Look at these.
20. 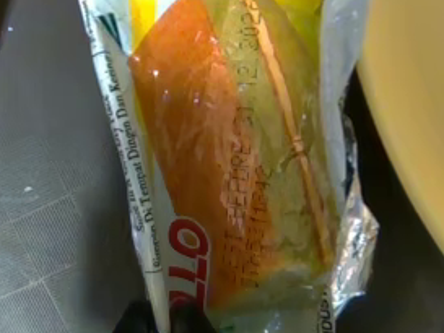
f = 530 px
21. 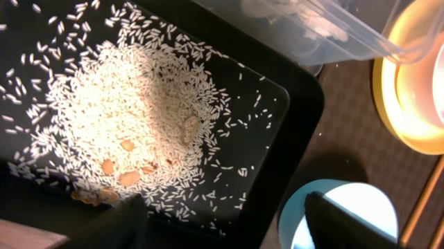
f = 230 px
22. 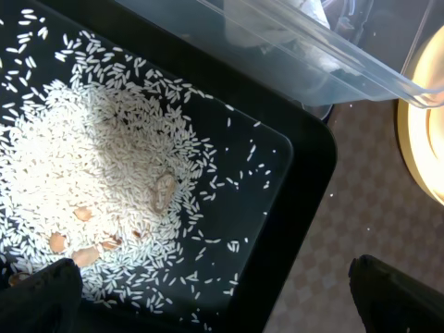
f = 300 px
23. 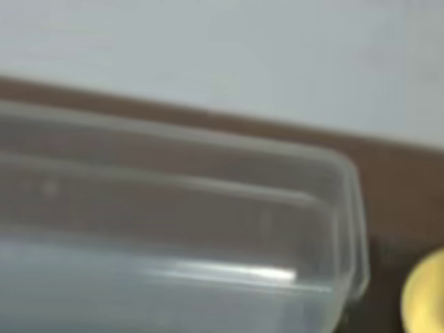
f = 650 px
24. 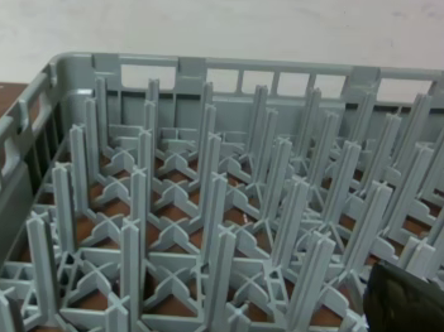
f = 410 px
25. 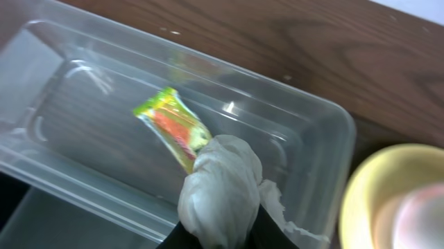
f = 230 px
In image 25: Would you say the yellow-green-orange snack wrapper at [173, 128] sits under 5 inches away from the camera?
Nope
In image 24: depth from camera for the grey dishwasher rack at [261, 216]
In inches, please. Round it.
14 inches
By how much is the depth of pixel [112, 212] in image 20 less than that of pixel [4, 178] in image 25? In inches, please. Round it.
5 inches
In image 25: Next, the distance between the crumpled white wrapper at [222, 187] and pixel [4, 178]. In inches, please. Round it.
11 inches
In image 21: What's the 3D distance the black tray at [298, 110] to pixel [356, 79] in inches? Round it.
3 inches
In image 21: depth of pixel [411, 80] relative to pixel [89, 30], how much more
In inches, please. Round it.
2 inches
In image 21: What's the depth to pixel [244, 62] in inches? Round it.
8 inches
